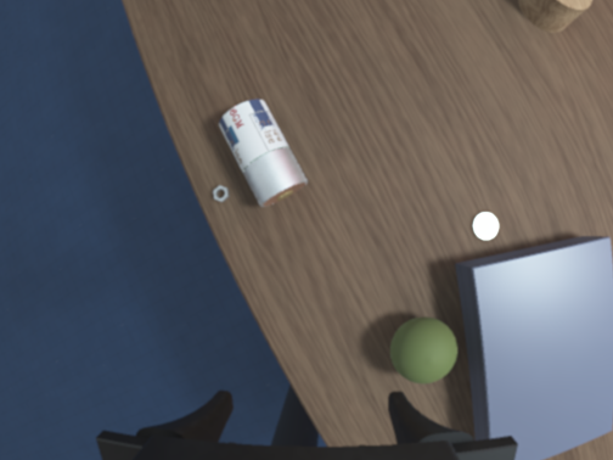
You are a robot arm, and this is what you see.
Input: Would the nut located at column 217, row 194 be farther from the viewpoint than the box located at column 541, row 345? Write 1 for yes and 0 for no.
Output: 1
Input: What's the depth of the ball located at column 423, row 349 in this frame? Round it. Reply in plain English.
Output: The ball located at column 423, row 349 lies at roughly 20 cm from the camera.
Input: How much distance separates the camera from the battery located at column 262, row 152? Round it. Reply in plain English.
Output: The battery located at column 262, row 152 is at a depth of 22 cm.
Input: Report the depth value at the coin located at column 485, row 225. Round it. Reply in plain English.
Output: Seen from the camera, the coin located at column 485, row 225 lies at a depth of 24 cm.
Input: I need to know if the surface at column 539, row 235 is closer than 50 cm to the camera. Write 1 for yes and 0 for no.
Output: 1
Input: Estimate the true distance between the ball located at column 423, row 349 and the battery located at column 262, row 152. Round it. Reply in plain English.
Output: A string stretched from the ball located at column 423, row 349 to the battery located at column 262, row 152 would measure 15 cm.
